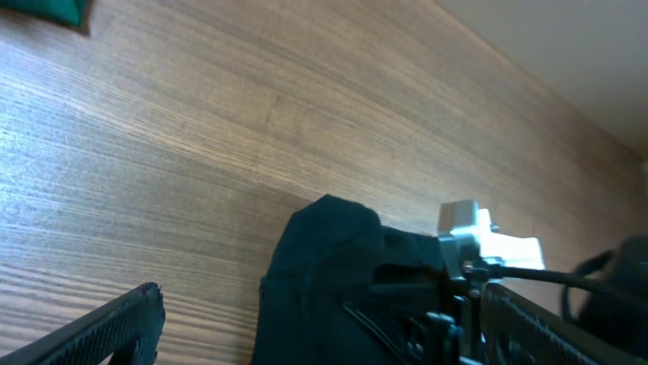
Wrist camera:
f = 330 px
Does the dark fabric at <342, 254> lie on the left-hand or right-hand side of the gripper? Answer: right
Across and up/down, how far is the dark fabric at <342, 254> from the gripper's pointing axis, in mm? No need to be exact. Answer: right 18 mm, then down 131 mm
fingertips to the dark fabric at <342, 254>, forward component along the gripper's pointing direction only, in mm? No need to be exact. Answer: 186 mm
